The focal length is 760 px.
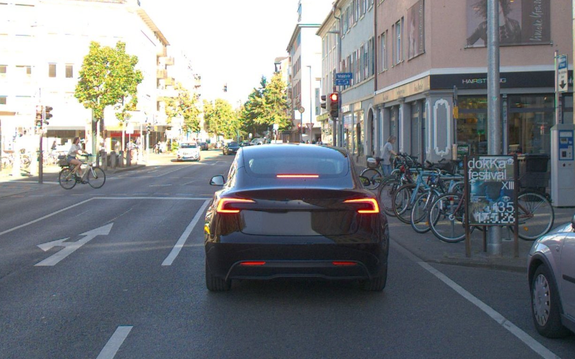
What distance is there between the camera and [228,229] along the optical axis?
7.08m

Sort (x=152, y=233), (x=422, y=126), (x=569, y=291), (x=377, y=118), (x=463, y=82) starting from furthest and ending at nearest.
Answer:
(x=377, y=118), (x=422, y=126), (x=463, y=82), (x=152, y=233), (x=569, y=291)

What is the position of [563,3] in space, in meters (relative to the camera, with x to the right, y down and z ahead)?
(9.90, -6.02, 26.95)

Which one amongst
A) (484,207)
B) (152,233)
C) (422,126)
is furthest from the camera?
(422,126)

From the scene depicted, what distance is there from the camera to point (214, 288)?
769cm

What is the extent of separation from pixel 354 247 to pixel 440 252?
363 cm

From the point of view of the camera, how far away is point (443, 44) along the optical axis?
93.1 ft

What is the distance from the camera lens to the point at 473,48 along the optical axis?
2805cm

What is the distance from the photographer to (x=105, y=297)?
7.38m

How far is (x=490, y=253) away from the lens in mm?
9976

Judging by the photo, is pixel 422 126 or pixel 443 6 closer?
pixel 443 6

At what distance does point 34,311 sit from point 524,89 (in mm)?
23852

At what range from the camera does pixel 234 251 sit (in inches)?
281

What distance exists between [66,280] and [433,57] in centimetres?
2235

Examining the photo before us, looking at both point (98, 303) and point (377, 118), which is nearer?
point (98, 303)

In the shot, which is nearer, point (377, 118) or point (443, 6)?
point (443, 6)

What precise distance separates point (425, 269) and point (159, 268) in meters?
3.16

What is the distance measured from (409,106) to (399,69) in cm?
209

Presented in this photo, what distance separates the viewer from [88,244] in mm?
11116

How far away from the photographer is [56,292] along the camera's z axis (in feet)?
24.9

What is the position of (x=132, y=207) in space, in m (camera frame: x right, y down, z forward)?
(-3.56, 0.61, 17.39)

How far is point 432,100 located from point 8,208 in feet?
53.7

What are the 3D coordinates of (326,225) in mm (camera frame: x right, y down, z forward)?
(361, 397, 6974)
